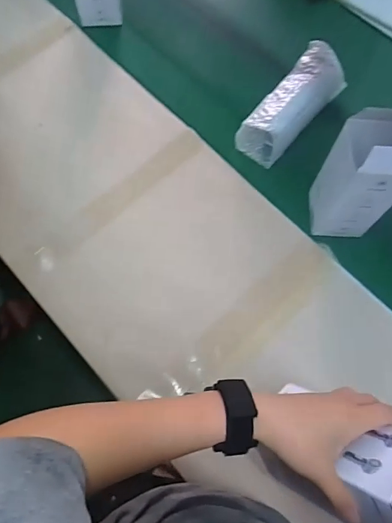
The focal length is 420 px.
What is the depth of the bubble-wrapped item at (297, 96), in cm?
63.1
